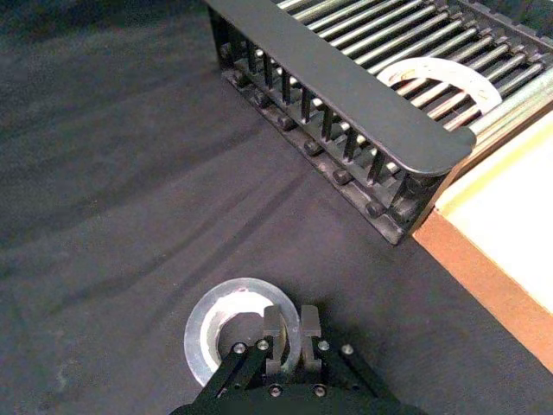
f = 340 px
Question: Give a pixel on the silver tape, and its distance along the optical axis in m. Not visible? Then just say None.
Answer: (232, 324), 0.188 metres

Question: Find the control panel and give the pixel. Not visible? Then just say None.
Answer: None

